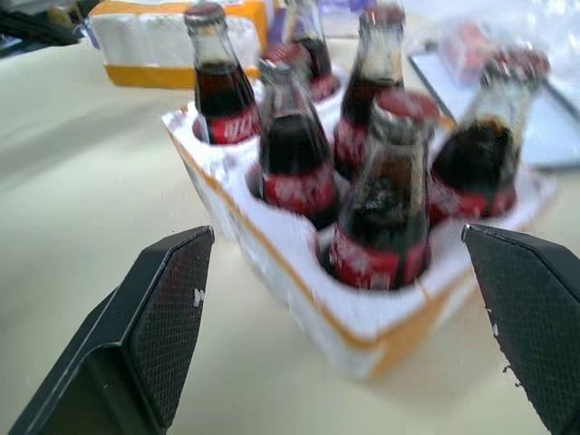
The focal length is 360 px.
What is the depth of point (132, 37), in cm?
47.6
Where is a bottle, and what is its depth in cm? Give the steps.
Pixel: (379, 248)
Edges: (370, 288), (423, 94)
Apparent size = √((423 − 370)² + (288 − 94)²) = 201 px
Actual size ≈ 9.5 cm
Depth = focal length × actual size / apparent size = 360 × 9.5 / 201 = 17.0 cm
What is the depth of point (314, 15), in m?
0.29
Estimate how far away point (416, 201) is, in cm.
16.1
